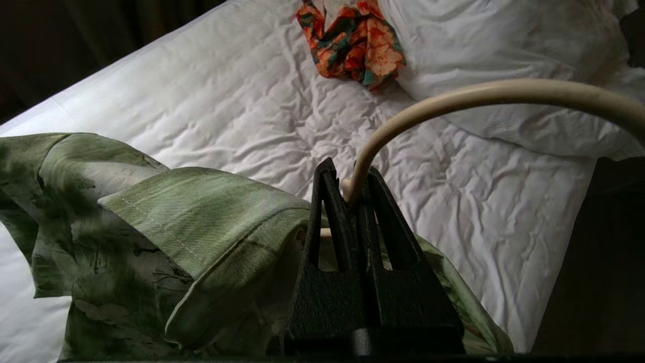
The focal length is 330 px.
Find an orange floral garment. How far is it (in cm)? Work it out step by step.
Pixel: (357, 52)
Opposite edges: (312, 55), (388, 24)
Span in the image = √((388 − 312)² + (55 − 24)²) = 82 px
Physical span ≈ 22.8 cm
Depth = focal length × physical span ÷ span in the image = 330 × 22.8 ÷ 82 = 91.8 cm
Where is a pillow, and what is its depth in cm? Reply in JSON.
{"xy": [473, 42], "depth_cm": 79.5}
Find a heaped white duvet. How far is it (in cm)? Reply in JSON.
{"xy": [218, 100], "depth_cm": 81.5}
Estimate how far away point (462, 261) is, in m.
0.718
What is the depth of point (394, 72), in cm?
85.6
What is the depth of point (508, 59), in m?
0.784
